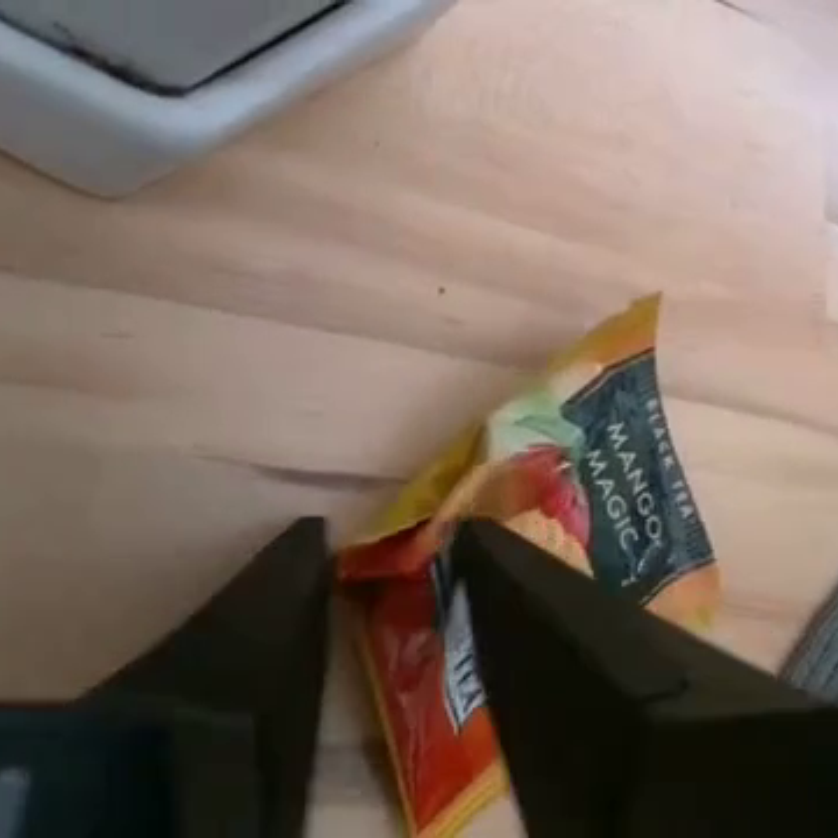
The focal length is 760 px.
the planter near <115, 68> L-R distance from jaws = 32 millimeters left
